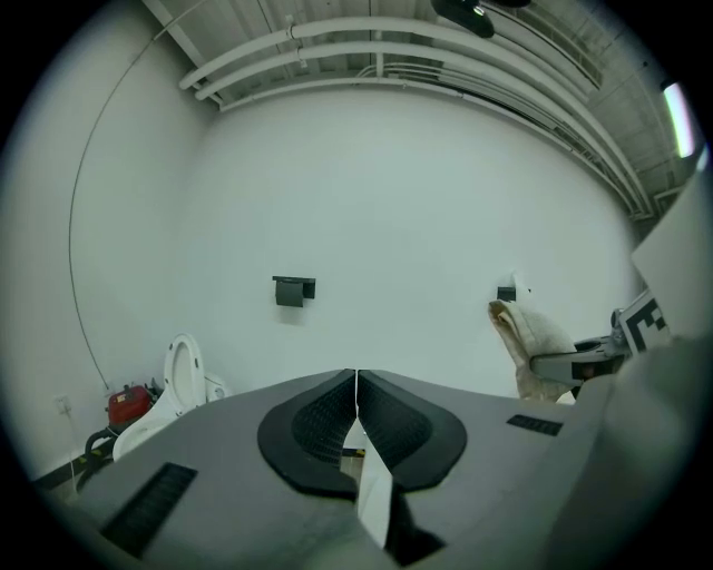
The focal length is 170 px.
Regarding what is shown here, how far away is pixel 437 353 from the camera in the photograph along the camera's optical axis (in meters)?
0.798

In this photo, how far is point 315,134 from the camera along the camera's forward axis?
2.766 feet

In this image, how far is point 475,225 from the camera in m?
0.799

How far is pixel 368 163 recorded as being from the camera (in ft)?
2.708

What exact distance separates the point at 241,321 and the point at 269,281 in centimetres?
30.2

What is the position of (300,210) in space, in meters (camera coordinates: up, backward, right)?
(0.392, -0.837, -0.301)

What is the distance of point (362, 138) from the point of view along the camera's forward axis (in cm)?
83.0

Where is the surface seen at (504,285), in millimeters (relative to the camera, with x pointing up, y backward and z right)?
(-12, -789, 861)

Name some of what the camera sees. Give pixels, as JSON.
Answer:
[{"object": "cloth", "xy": [535, 346]}]

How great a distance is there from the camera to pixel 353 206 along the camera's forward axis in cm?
82.5

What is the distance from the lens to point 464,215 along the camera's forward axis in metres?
0.802

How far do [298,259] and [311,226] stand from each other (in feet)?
0.617

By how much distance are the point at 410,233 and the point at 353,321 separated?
0.531 meters

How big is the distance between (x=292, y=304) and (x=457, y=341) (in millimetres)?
866

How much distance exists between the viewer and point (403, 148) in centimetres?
81.9
